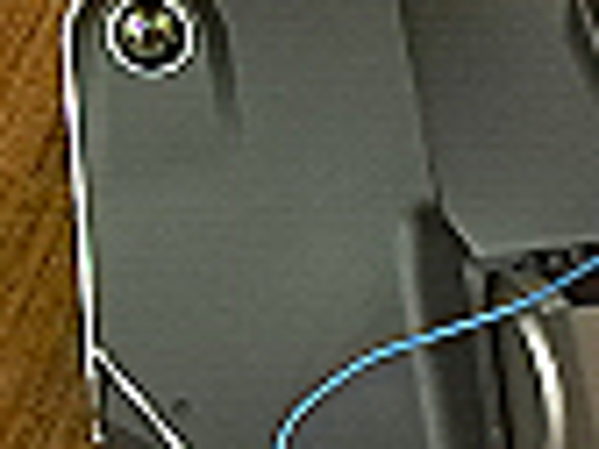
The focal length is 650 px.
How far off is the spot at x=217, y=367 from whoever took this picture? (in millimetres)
Somewhere near 397 millimetres.
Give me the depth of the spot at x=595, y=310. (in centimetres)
31.2 centimetres, roughly.
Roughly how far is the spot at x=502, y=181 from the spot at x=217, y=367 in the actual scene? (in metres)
Close to 0.242 metres.
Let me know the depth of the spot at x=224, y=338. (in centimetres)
40.0 centimetres.
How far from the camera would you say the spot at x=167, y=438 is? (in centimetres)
Its depth is about 38.5 centimetres.
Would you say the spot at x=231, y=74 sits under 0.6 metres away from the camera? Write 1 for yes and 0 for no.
1
